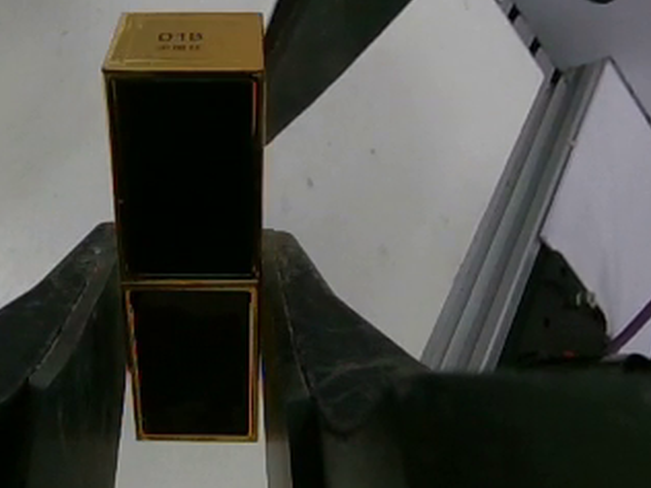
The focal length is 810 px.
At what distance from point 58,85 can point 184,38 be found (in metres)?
0.198

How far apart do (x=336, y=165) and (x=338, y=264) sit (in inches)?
1.92

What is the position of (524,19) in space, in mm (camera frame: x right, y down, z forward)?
(144, -164, 596)

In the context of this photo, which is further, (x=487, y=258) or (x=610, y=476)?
(x=487, y=258)

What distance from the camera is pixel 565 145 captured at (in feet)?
1.853

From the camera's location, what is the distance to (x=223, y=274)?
0.419 ft

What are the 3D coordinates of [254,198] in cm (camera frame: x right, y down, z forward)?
(-1.1, -0.7, 12.0)

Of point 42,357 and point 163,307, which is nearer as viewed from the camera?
point 42,357

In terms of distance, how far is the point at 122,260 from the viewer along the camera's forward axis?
4.87 inches

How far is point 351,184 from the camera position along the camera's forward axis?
403mm

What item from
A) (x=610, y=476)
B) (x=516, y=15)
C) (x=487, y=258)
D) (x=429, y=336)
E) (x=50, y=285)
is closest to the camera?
(x=610, y=476)

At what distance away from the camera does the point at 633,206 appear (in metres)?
0.612

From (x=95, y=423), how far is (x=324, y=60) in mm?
86

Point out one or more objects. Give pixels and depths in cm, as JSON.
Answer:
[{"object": "tube", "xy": [184, 169], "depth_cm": 11.6}]

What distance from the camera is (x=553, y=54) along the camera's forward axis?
2.029 feet

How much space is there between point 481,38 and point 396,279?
18.8 cm

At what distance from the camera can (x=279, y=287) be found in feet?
0.366

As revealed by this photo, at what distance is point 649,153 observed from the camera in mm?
646
